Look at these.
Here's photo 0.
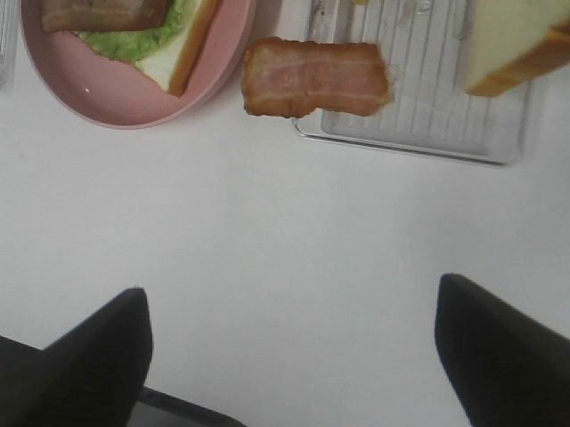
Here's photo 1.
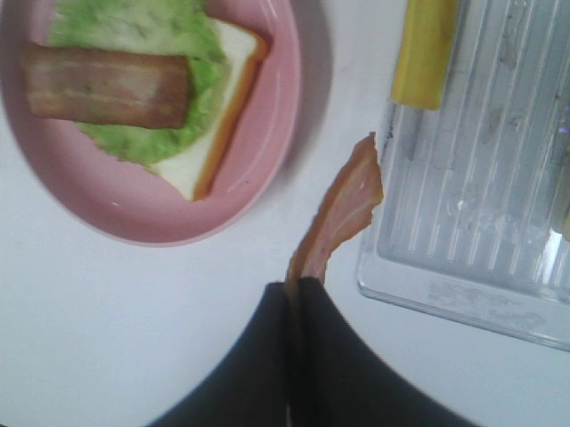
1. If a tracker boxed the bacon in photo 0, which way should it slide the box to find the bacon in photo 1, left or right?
left
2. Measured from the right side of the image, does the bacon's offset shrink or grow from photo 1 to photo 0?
shrink
